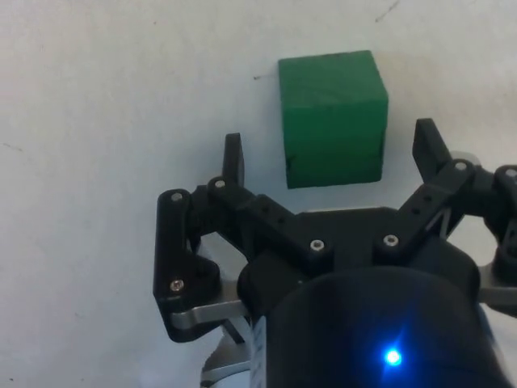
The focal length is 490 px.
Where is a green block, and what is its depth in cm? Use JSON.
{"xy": [333, 94], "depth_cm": 22.7}
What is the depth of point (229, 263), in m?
0.362
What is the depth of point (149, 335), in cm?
42.2
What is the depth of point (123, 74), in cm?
26.4
